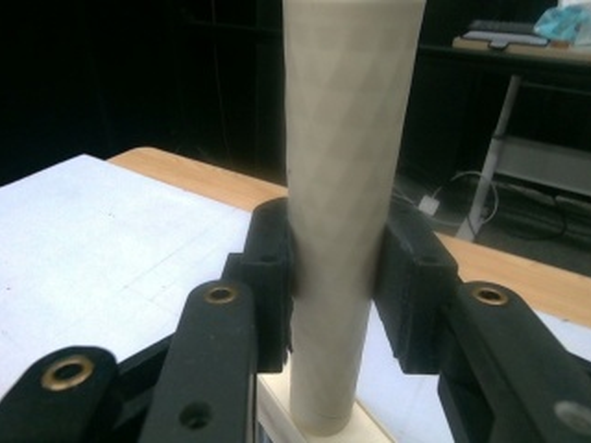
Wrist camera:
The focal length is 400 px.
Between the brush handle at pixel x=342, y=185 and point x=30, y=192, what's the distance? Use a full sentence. The real-world distance between the brush handle at pixel x=342, y=185 and point x=30, y=192 is approximately 512 mm.
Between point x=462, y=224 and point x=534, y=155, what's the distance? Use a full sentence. The real-world distance between point x=462, y=224 and point x=534, y=155 is approximately 357 mm.
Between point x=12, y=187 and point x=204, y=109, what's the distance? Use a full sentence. The real-world distance between point x=12, y=187 and point x=204, y=109 is approximately 1086 mm.
